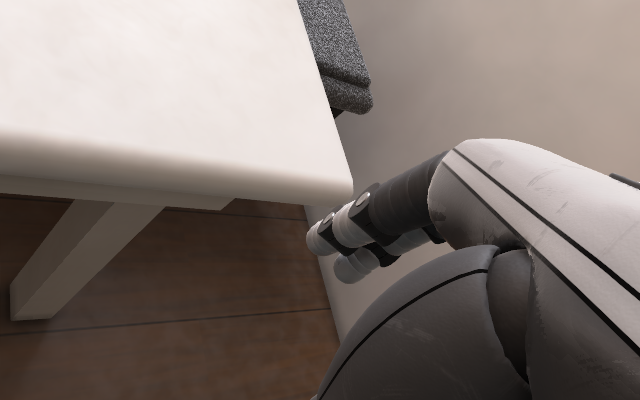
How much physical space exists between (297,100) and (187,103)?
5.63 inches

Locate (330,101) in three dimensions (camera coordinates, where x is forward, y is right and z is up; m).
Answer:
(1.132, 0.023, 0.213)

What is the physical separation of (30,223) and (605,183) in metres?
1.167

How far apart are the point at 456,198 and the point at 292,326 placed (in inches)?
51.87

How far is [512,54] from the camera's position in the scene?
3.796ft

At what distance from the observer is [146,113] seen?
41.9cm

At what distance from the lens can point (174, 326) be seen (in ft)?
3.824

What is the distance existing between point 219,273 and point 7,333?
18.99 inches

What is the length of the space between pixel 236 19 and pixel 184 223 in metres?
0.831

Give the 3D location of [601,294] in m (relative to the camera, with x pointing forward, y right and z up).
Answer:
(0.065, 0.035, -0.012)

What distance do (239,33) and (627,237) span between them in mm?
528

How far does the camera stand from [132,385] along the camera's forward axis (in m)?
1.049

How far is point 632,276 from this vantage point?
64mm

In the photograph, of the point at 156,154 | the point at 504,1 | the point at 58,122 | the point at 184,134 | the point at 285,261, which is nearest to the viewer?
the point at 58,122

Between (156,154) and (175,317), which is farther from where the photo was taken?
(175,317)

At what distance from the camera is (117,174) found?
0.394 meters

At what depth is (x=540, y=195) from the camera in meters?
0.090

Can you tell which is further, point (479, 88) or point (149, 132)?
point (479, 88)

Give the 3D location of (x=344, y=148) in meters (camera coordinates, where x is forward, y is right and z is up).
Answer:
(1.518, 0.071, 0.150)

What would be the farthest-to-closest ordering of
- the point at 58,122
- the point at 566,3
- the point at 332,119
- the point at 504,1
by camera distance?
the point at 504,1
the point at 566,3
the point at 332,119
the point at 58,122

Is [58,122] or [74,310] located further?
[74,310]

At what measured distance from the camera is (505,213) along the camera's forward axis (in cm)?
9.4

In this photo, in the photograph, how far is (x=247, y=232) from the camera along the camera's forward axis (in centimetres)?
143.0
